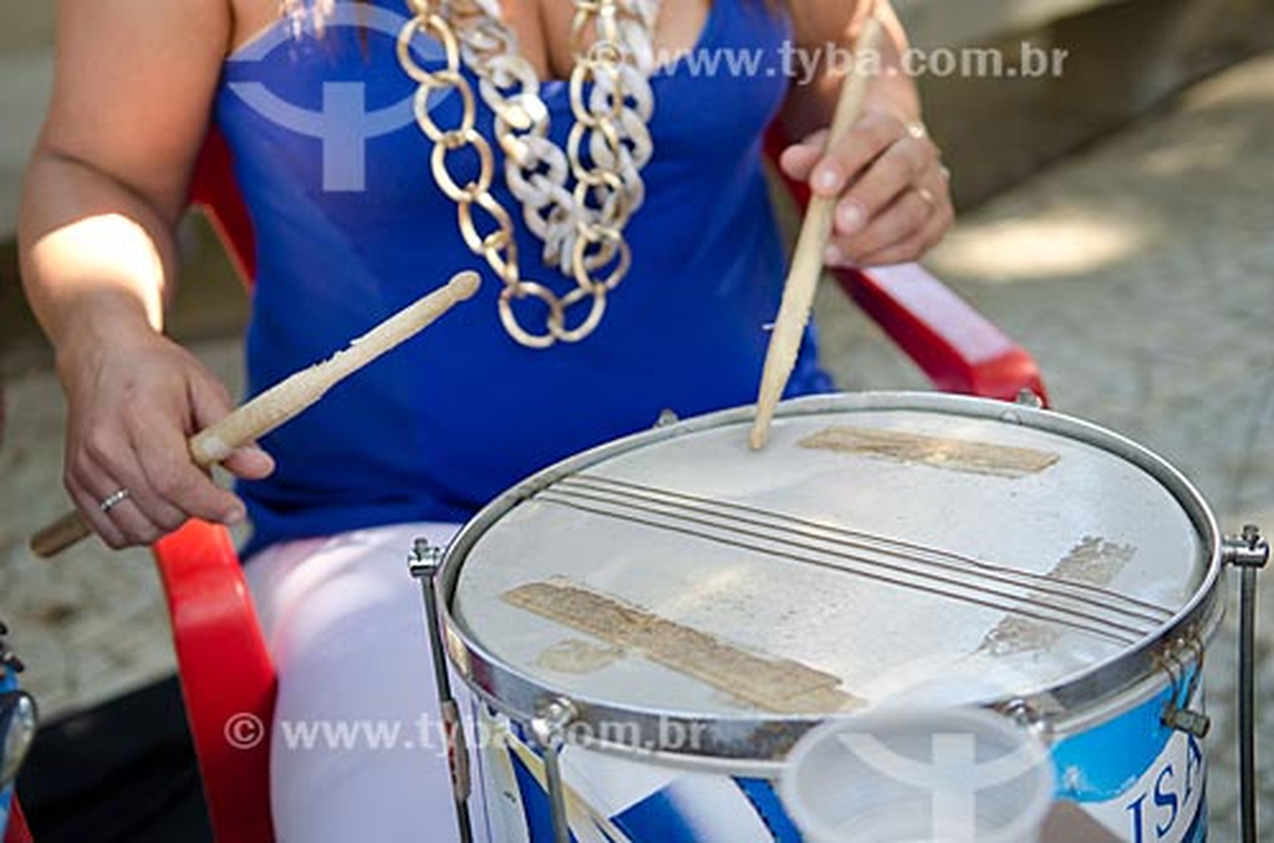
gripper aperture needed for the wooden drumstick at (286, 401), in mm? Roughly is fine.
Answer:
15 mm
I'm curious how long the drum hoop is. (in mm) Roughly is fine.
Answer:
295 mm
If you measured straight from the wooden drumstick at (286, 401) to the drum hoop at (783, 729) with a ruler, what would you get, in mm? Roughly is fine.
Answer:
300 mm
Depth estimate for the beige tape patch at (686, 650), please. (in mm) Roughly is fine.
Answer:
1061 mm
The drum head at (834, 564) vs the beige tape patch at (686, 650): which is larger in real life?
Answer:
The drum head
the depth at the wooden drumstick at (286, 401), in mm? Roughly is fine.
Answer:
1155 mm
